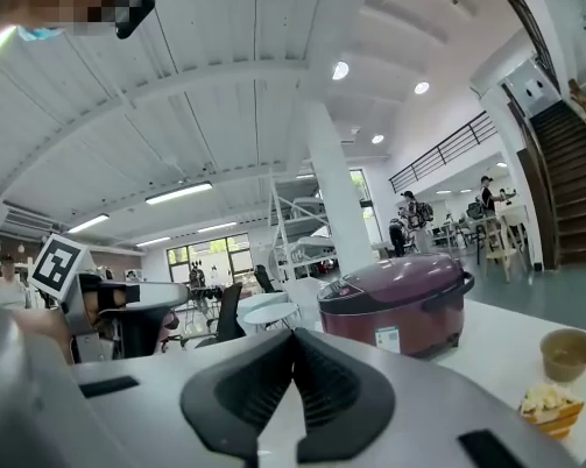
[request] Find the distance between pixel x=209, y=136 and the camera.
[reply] 213.9 centimetres.
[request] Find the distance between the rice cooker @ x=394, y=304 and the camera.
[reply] 27.7 centimetres.
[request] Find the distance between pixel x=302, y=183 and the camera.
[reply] 191.7 centimetres.
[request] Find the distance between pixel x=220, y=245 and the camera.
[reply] 571.7 centimetres.
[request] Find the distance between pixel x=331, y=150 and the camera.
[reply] 159.4 centimetres.
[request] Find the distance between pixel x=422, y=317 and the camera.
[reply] 26.2 centimetres.
